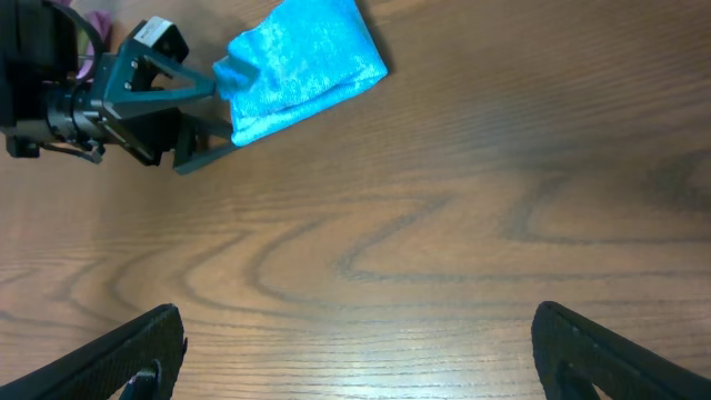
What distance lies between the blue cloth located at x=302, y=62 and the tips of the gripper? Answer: 29.8 cm
